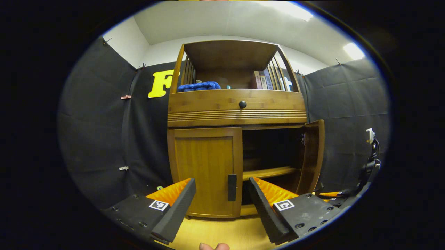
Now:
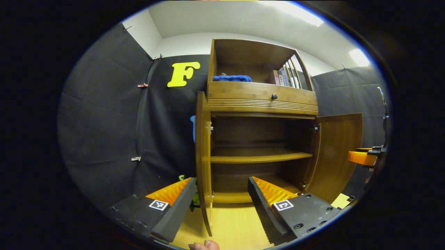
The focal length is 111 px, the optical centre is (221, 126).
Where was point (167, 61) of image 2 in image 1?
[149, 71]
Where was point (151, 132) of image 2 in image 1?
[136, 143]
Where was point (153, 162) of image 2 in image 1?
[140, 172]
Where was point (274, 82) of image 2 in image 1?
[254, 86]
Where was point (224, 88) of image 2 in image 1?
[184, 100]
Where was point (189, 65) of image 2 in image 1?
[169, 73]
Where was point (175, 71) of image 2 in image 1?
[156, 81]
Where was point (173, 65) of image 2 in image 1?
[154, 74]
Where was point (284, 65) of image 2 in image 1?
[268, 65]
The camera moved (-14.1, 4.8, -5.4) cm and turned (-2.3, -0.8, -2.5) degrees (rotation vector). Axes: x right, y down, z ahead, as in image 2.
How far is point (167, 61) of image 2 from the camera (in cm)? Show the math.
Same point in image 1: (149, 71)
Lens distortion: too large to triangulate
Depth by eye ≈ 85.7 cm
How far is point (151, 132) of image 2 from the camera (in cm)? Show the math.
Same point in image 1: (136, 143)
Lens distortion: too large to triangulate
Depth by eye ≈ 82.7 cm
